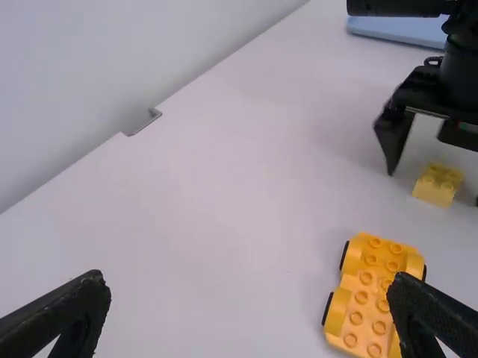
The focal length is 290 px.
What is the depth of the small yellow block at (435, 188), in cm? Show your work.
Actual size ~ 3.8 cm
Edges: (430, 203), (445, 166)
Size in pixels = sqrt((445 - 430)**2 + (203 - 166)**2) = 40 px
Depth = focal length * actual size / size in pixels = 290 * 3.8 / 40 = 27.6 cm
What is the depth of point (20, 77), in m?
0.360
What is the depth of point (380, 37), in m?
0.481
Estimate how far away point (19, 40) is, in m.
0.344
